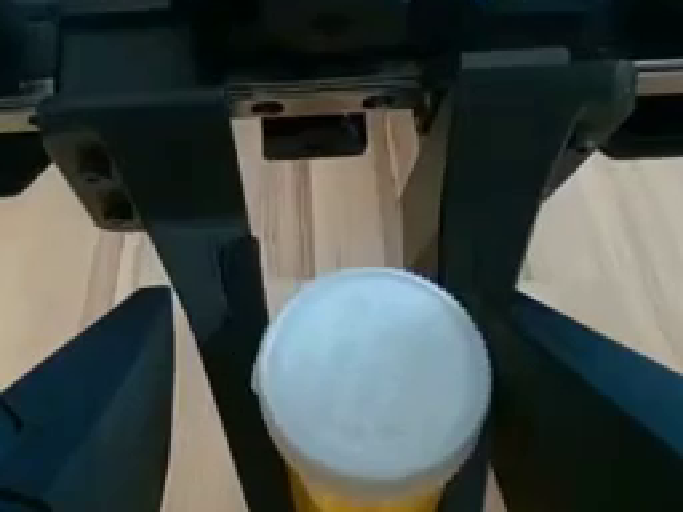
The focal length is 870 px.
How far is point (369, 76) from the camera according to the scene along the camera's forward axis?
139 millimetres

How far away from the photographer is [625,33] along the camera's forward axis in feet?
0.498

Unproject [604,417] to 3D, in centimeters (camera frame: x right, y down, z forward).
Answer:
(2.2, 1.3, 7.8)

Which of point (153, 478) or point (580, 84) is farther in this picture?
point (580, 84)

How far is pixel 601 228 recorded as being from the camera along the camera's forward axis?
0.440 meters

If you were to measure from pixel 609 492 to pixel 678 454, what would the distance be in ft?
0.035

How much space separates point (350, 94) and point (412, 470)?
6.8 cm

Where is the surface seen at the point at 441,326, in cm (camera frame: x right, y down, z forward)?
(1.1, 0.8, 10.1)

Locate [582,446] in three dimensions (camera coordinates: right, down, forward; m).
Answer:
(0.021, 0.017, 0.082)

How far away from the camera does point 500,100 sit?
0.447 feet

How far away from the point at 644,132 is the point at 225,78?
82mm

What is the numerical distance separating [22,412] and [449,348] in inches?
1.89

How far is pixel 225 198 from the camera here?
13.5cm

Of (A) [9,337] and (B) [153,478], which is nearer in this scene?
(B) [153,478]

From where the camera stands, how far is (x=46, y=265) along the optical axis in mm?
373

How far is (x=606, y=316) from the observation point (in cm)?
40.2

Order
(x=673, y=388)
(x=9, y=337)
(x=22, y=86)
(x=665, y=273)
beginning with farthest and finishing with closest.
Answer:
(x=665, y=273) → (x=9, y=337) → (x=22, y=86) → (x=673, y=388)

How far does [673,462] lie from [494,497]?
275mm

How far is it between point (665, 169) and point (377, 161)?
0.156m

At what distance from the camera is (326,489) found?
96 mm

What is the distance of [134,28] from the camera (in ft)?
0.424

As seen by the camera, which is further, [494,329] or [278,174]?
[278,174]

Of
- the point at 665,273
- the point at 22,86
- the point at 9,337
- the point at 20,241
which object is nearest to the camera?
the point at 22,86
